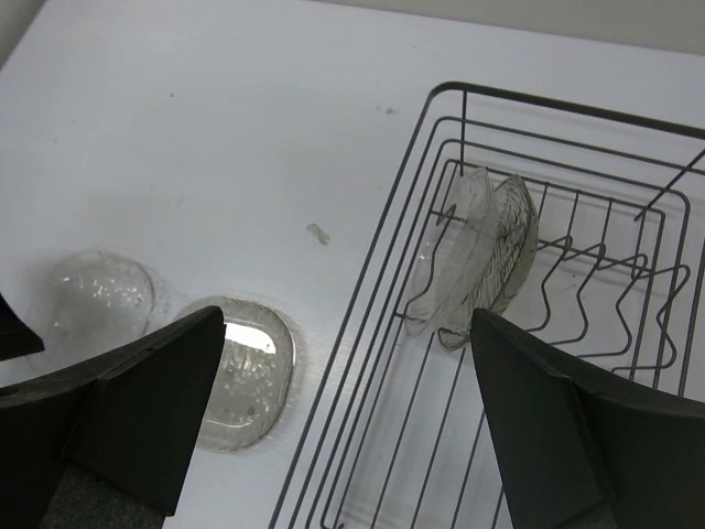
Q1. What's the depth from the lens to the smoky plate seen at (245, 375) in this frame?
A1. Estimated at 42.6 centimeters.

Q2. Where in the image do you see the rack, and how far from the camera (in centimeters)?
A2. (551, 105), 35.1 centimeters

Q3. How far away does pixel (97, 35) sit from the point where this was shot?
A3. Its depth is about 60.8 centimeters.

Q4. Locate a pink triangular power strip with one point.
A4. I can't spot any pink triangular power strip.

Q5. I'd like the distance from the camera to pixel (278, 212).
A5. Approximately 47.8 centimeters.

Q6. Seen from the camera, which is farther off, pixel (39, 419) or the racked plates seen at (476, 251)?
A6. That's the racked plates seen at (476, 251).

